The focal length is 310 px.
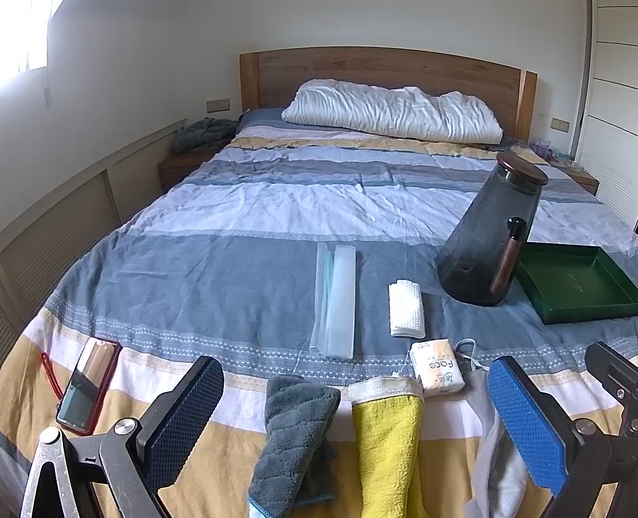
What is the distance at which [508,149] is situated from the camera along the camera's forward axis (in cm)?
132.4

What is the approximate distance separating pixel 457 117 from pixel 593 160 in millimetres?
1185

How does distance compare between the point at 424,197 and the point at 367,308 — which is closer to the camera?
the point at 367,308

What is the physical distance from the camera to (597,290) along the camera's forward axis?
0.474m

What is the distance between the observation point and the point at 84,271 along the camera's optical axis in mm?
571

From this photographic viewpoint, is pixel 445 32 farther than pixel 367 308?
Yes

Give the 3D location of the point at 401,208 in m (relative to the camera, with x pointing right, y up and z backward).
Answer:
(0.200, 0.126, -0.759)

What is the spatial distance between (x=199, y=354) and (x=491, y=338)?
41.8 centimetres

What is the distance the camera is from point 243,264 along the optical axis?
582 mm

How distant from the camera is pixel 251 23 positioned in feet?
4.830

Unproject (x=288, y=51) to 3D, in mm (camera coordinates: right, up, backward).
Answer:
(-209, 1180, -1537)

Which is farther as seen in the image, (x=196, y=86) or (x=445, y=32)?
(x=196, y=86)

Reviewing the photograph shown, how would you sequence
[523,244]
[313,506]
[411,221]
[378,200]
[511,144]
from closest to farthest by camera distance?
[313,506], [523,244], [411,221], [378,200], [511,144]

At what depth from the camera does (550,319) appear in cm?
41.2

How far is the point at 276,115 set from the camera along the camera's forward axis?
58.14 inches

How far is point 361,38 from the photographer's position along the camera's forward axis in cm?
149.8

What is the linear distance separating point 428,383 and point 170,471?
1.085 ft

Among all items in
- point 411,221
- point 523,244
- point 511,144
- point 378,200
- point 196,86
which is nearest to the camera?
point 523,244

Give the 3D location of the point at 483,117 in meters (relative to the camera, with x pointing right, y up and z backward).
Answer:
(0.752, 0.681, -1.253)

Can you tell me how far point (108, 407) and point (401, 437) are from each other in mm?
379

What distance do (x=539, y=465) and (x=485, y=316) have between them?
0.438m

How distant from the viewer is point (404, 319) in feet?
1.410

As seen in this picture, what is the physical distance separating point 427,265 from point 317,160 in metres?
0.702
